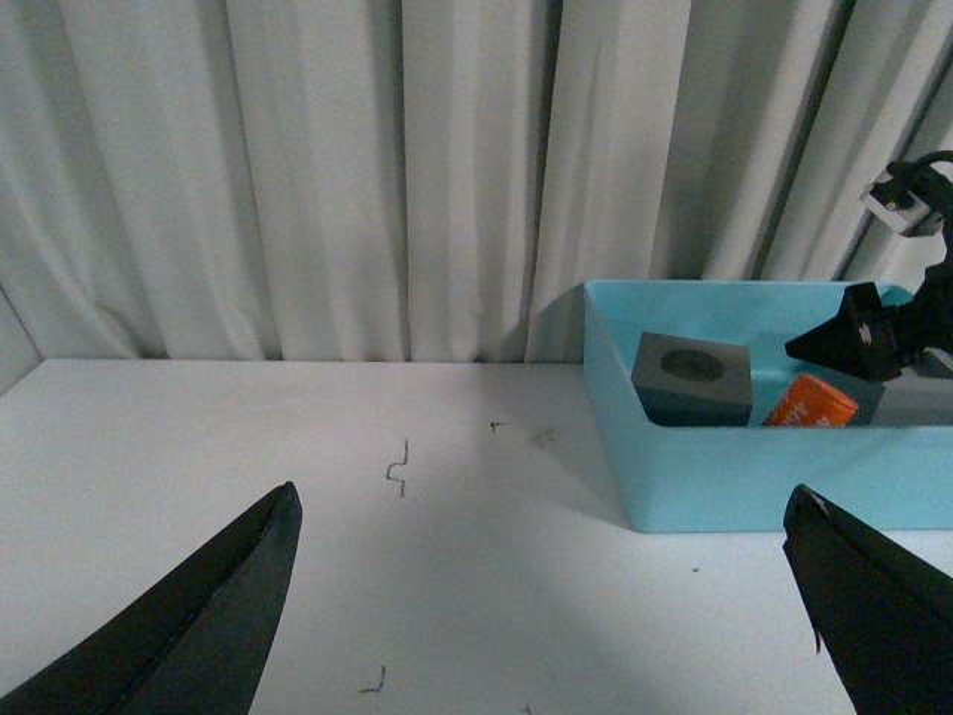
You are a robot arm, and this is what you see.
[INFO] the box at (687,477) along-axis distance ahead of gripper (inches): 9
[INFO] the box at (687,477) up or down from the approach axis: down
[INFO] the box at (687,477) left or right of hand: right
